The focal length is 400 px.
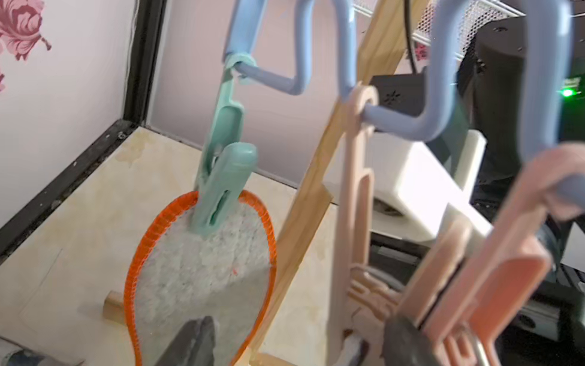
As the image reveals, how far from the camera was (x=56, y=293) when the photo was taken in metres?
0.410

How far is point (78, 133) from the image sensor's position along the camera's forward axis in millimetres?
551

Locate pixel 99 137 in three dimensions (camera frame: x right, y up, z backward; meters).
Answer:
(-0.295, 0.069, -0.611)

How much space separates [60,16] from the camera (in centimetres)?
41.5

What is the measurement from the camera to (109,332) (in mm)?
403

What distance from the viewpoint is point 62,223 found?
0.468 meters

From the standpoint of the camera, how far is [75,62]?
477mm

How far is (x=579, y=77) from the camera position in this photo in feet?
0.595

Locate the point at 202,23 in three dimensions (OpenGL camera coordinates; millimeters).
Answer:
(-145, 242, -613)

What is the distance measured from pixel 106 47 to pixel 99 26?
1.56 inches

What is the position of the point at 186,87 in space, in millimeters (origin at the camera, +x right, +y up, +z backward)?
(-185, 159, -679)

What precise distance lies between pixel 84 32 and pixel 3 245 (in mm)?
239

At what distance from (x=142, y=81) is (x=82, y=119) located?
13.5cm

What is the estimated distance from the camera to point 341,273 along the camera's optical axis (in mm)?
108

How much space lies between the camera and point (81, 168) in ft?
1.805

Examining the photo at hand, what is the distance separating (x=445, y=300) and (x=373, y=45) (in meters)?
0.161

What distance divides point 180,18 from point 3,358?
53.6 cm
